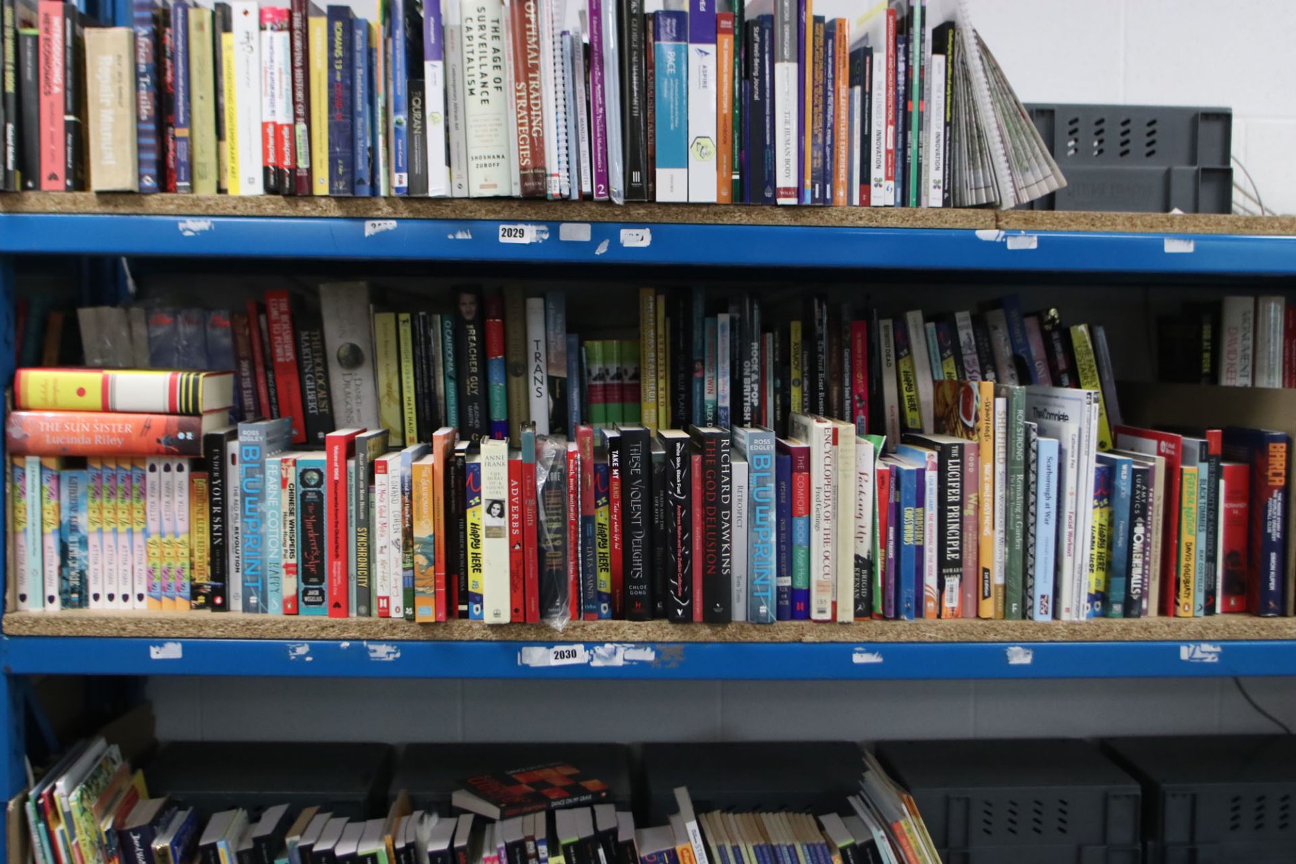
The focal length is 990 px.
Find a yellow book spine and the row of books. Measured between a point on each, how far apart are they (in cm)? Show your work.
Yellow book spine: at (987, 497), depth: about 119.3 cm
Row of books: at (651, 516), depth: about 116.5 cm
Offset in the image plane: about 40.3 cm
Depth offset = 119.3 - 116.5 = 2.8 cm
Total distance = sqrt(offset in the image plane^2 + depth offset^2) = sqrt(40.3^2 + 2.8^2) = 40.4 cm
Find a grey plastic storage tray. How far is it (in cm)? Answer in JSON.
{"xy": [1138, 157], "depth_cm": 134.9}
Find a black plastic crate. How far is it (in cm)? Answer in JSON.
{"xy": [274, 775], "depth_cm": 136.6}
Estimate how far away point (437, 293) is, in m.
1.502
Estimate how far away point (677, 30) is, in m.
1.124
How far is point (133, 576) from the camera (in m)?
1.191
